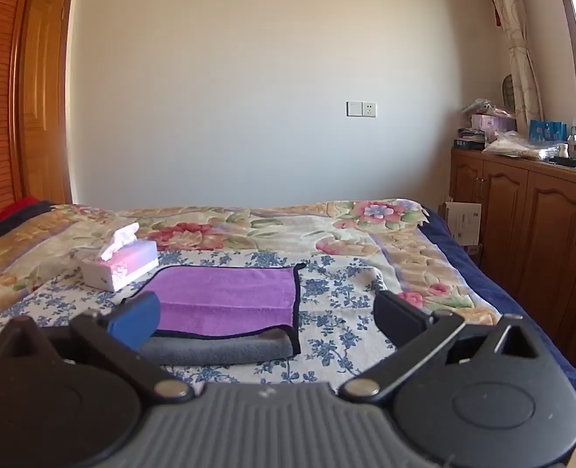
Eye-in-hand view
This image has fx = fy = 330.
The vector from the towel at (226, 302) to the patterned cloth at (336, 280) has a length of 20 centimetres.
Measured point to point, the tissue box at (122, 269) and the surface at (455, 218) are 151 centimetres apart.
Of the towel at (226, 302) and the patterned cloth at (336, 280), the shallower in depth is the towel.
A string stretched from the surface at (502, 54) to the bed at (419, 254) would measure 172 centimetres.
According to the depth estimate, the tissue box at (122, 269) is 52 centimetres from the camera.
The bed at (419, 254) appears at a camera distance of 73 centimetres.
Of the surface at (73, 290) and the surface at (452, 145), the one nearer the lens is the surface at (73, 290).
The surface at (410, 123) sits 165 centimetres from the camera.
